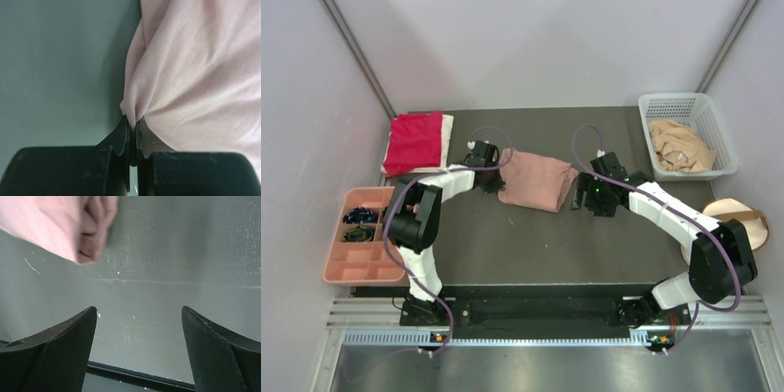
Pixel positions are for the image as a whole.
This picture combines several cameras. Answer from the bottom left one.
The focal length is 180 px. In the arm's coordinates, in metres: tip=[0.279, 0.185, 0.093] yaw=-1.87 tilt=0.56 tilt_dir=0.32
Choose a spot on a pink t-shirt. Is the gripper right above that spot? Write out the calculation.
Pink t-shirt: pixel (67, 217)
Spot straight below the gripper: (162, 276)
Gap right in the image: about -0.084 m
Gap up in the image: about 0.069 m
Image right, in the arm's axes = (cos(yaw), sin(yaw)) = (cos(-1.87), sin(-1.87)) = (-0.295, -0.956)
Image up, in the arm's axes = (-sin(yaw), cos(yaw)) = (0.956, -0.295)
Move = gap right * image right + gap up * image up = -0.084 * (-0.295, -0.956) + 0.069 * (0.956, -0.295) = (0.091, 0.060) m
New position = tip + move = (0.279, 0.185) + (0.091, 0.060) = (0.370, 0.245) m
Distance to move = sqrt(0.091^2 + 0.060^2) = 0.109 m
Lined up (within 0.02 m)? 0.109 >= 0.02, so no
